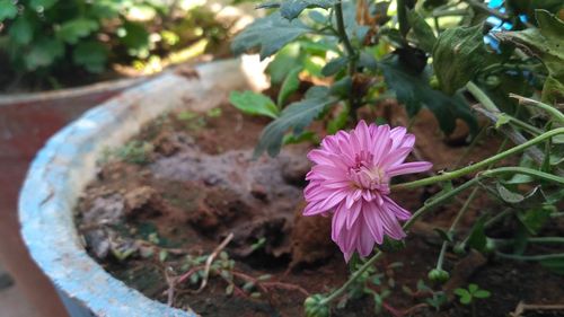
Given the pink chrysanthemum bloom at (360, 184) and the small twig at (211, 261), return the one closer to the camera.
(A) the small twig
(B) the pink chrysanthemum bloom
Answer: B
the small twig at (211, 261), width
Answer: 0.2 cm
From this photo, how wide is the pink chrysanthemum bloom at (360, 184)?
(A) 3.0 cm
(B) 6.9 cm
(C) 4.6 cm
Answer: C
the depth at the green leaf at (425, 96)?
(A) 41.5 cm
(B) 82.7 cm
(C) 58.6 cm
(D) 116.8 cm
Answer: A
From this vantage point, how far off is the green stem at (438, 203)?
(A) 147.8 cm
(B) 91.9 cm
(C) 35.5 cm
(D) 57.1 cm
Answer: C
